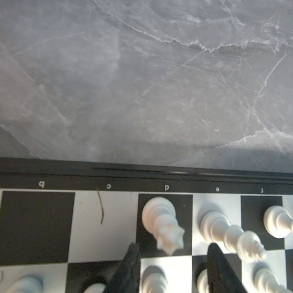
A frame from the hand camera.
how far left or right do the fingers have to go to be in line with the board @ (204, 180)
Give it in centimetres. Answer: 2.1 cm to the right
Find the distance between the board @ (204, 180) and the camera. Give it in centimetres. Answer: 13.1 cm
